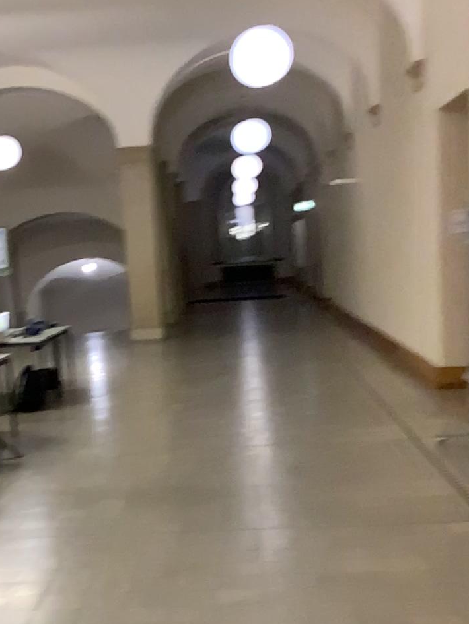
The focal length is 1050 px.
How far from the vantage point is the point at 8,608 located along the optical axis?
4466 mm

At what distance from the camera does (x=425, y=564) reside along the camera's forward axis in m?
4.83

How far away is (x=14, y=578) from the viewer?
15.9ft

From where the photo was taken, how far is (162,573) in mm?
4828

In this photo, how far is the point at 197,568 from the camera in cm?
487
